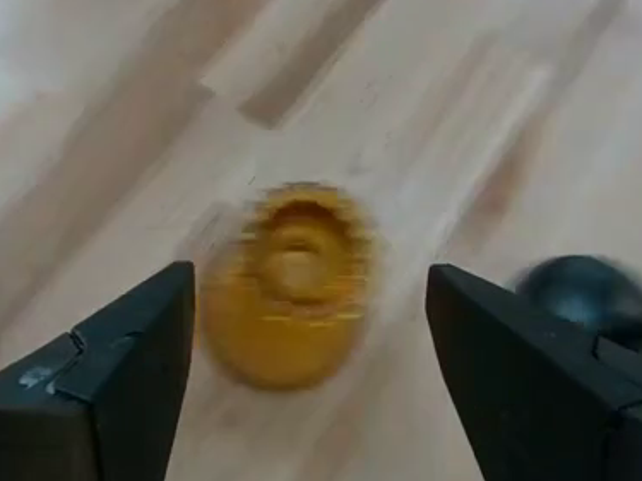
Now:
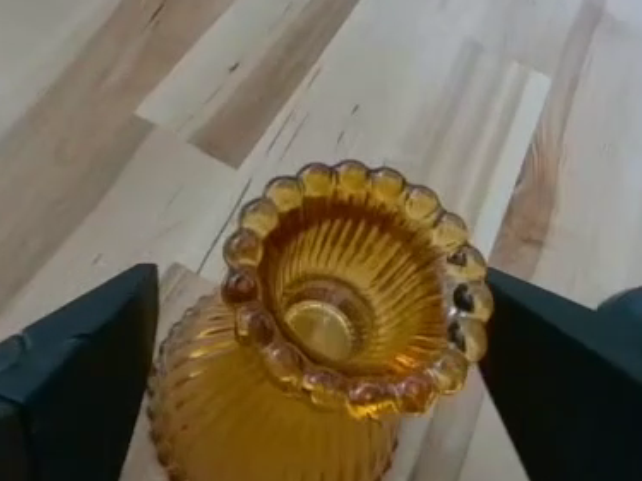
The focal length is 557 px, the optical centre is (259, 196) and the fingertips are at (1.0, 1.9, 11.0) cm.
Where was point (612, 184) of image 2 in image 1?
[576, 171]
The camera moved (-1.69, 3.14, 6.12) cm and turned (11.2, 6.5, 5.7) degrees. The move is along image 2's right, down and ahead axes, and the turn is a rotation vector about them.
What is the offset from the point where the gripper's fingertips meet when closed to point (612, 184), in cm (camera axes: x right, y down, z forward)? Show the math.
In image 1: (576, 171)
Lens distortion: small
With the camera's turn undone = (576, 171) rotated by (-11.2, -6.5, -5.7) degrees = (500, 252)
Disparity in x = 500 - 612 = -112 px
Pixels from centre = 500 - 259 = 241 px
Depth = (focal length * move right - pixels from centre * move ahead) / disparity = (557 * (-1.69) - 241 * 6.12) / (-112) = (-941.33 - 1474.92) / (-112) = -2416.25 / (-112) = 21.6 cm
Right of the camera ~ 13.9 cm
Down from the camera ~ -0.5 cm
From the fingertips = (right, down, depth) - fingertips = (13.9, -0.5, 21.6) - (1.0, 1.9, 11.0) = (12.9, -2.4, 10.6) cm
Between the fingers? no
